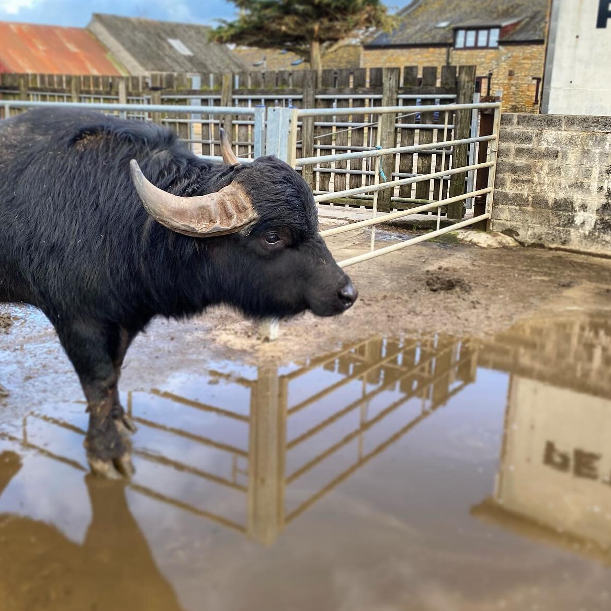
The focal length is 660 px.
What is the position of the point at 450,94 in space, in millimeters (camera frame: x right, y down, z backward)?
(1762, -2563, -7851)

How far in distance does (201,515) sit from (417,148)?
4077 millimetres

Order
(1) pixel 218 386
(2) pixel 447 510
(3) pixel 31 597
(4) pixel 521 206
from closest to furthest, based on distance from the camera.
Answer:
(3) pixel 31 597 → (2) pixel 447 510 → (1) pixel 218 386 → (4) pixel 521 206

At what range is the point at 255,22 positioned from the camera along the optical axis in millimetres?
23029

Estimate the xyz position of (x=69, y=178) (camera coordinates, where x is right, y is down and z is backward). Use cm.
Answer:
(-103, -56, -291)

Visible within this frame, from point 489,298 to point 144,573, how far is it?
3649 mm

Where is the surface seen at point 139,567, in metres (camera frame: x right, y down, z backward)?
(-0.55, 0.87, -2.26)

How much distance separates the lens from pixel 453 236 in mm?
7297

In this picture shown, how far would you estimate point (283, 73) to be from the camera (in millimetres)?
9555

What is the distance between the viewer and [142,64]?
2651 centimetres

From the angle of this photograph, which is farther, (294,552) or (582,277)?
(582,277)

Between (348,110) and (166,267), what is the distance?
2566 mm

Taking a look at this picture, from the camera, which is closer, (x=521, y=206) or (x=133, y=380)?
(x=133, y=380)

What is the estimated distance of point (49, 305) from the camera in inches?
115

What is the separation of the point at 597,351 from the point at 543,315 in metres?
0.68

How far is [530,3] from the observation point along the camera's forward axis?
1038 inches

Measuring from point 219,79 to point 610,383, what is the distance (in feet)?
30.1

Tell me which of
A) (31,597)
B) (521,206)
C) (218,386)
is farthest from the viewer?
(521,206)

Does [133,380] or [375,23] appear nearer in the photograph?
[133,380]

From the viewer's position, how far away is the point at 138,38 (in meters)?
27.9

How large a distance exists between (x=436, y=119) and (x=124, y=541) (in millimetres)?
6803

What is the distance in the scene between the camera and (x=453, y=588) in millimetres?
2113

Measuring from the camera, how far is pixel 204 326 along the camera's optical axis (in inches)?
180
